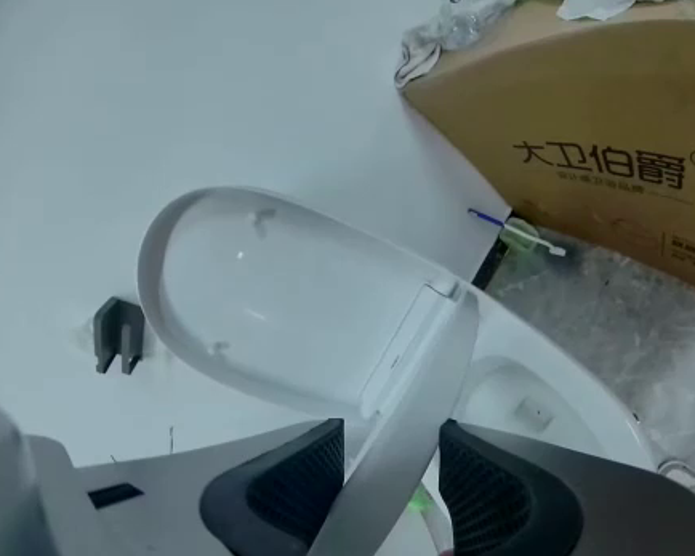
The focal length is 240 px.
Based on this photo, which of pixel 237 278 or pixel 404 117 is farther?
pixel 404 117

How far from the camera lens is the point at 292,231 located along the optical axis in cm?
39.3

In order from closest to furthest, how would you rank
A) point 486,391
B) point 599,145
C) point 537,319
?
1. point 599,145
2. point 486,391
3. point 537,319

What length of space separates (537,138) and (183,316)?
2.366 feet

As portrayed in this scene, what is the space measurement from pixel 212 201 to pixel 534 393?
730 millimetres

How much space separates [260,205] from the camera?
1.219 ft

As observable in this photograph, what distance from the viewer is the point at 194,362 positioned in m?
0.41

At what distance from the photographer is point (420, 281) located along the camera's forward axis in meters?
0.44

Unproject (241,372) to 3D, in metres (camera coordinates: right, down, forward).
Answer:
(-0.212, 0.177, 0.446)

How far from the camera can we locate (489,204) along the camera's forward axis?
699mm

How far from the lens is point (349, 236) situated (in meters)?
0.39

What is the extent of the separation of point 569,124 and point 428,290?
1.239 ft

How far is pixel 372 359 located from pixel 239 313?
0.27 meters

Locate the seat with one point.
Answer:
(404, 419)

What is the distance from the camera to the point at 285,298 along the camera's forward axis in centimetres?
42.5

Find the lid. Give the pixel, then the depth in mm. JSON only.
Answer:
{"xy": [274, 292], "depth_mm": 419}

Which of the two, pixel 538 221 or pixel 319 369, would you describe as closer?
pixel 319 369

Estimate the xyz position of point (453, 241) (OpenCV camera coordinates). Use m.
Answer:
(0.330, -0.122, 0.711)

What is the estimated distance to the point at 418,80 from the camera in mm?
441
